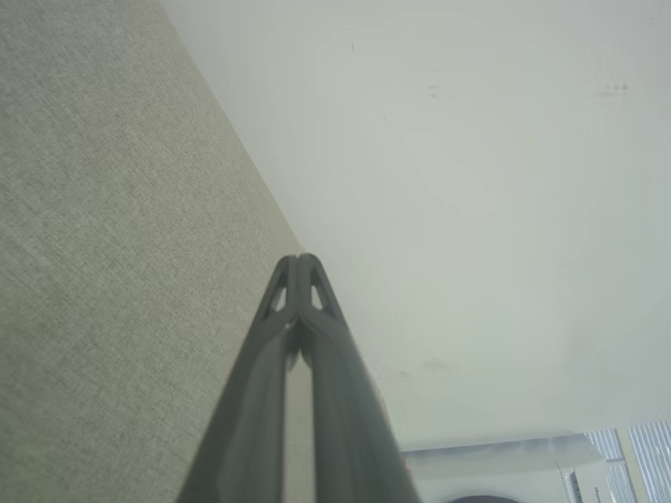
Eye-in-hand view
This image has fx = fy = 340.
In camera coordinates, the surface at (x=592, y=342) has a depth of 896 millimetres.
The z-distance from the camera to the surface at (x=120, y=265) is 179 millimetres.
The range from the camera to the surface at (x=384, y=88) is 528 millimetres.
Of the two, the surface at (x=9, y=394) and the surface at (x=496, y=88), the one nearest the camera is the surface at (x=9, y=394).
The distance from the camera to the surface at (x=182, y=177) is 253 millimetres.
